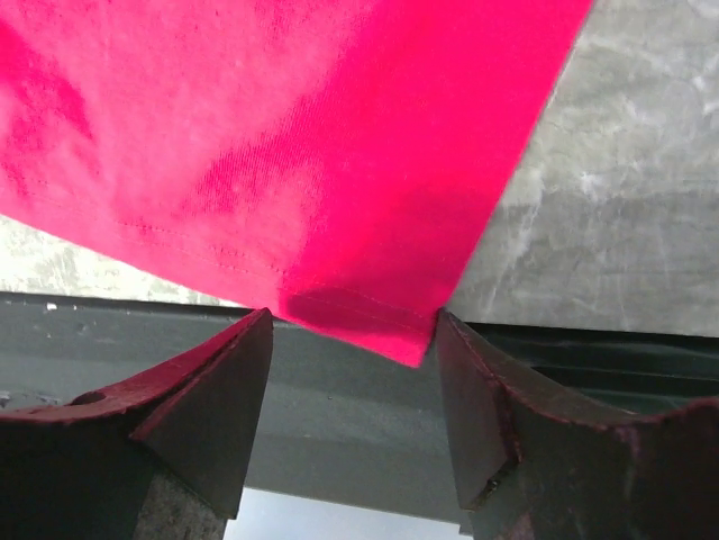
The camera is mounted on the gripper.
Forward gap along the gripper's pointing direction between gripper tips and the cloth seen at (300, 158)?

approximately 2.4 centimetres

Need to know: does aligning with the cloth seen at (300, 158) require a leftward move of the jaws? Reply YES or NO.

YES

